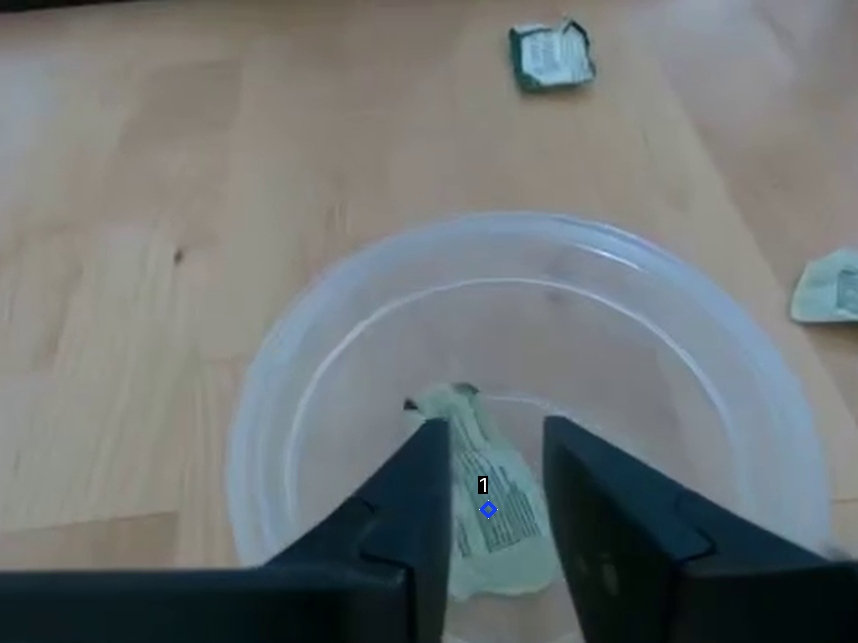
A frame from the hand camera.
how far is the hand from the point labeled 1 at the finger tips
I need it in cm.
2.7 centimetres
